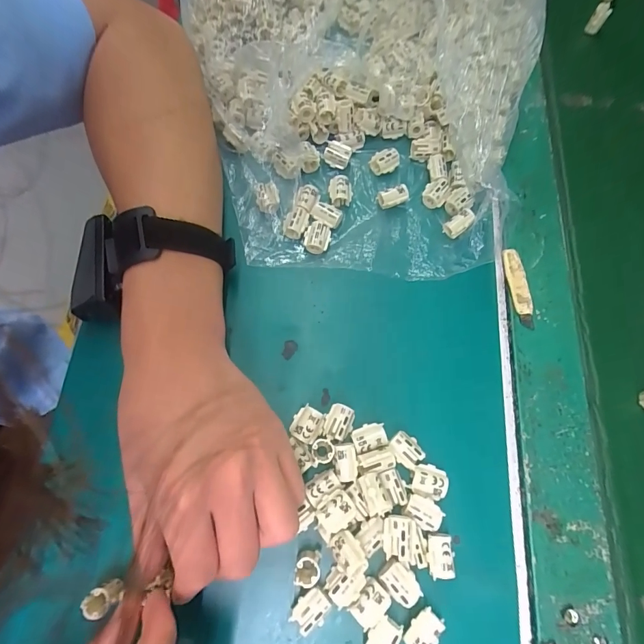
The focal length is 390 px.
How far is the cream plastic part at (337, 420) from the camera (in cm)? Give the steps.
Endpoints: (342, 403), (334, 440)
Actual size ≈ 2.5 cm
Size in the image = √((342 - 334)² + (440 - 403)²) = 38 px
Depth = focal length × actual size / size in the image = 390 × 2.5 / 38 = 25.7 cm
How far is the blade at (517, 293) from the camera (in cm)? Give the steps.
Endpoints: (509, 248), (529, 328)
Actual size ≈ 6.1 cm
Size in the image = √((529 - 509)² + (328 - 248)²) = 82 px
Depth = focal length × actual size / size in the image = 390 × 6.1 / 82 = 29.0 cm
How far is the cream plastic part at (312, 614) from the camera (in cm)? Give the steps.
Endpoints: (290, 621), (324, 593)
Actual size ≈ 2.5 cm
Size in the image = √((324 - 290)² + (621 - 593)²) = 44 px
Depth = focal length × actual size / size in the image = 390 × 2.5 / 44 = 22.2 cm
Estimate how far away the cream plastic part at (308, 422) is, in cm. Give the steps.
Endpoints: (316, 409), (297, 440)
Actual size ≈ 2.4 cm
Size in the image = √((316 - 297)² + (440 - 409)²) = 36 px
Depth = focal length × actual size / size in the image = 390 × 2.4 / 36 = 26.0 cm
